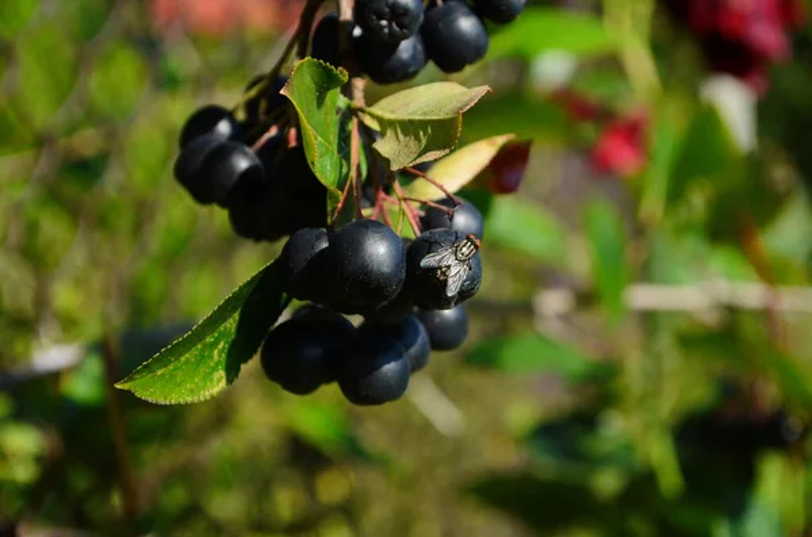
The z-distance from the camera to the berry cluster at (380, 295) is 15 cm.
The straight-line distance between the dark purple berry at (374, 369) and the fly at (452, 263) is 2 cm.
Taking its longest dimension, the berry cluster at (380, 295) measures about 3 cm.
